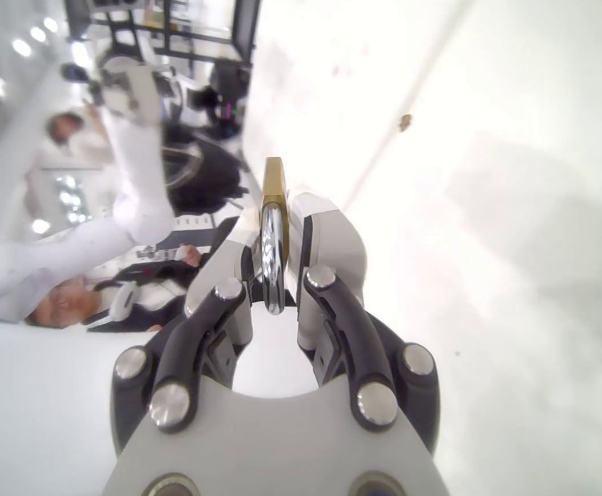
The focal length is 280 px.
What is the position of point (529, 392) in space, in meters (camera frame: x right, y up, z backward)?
(0.131, -0.083, -0.164)

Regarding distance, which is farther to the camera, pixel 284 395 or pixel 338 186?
pixel 284 395

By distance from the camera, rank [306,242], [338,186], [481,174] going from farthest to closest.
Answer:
[338,186], [481,174], [306,242]

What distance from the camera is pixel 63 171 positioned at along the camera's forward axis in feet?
13.014

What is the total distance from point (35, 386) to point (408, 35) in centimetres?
52.0

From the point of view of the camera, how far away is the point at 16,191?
140.20 inches

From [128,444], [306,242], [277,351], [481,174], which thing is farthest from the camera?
[277,351]

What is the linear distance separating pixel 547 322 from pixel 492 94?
5.18 inches

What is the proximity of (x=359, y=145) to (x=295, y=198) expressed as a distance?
0.180 metres

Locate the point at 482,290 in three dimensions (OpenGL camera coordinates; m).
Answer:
(0.115, -0.027, -0.181)

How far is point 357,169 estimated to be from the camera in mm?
271

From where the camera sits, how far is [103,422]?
0.317 meters

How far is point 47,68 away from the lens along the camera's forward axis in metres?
3.980

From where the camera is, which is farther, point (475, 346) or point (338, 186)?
point (338, 186)

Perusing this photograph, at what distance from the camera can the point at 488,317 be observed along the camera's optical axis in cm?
18.0

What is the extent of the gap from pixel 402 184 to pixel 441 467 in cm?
22.5

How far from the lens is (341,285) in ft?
0.290

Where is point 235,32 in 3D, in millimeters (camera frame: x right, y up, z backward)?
(-312, 1032, -1182)

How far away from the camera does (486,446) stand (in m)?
0.191

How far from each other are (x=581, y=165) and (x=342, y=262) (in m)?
0.131

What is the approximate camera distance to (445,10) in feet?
0.548

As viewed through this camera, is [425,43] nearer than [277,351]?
Yes

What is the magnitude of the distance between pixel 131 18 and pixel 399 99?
32.1cm
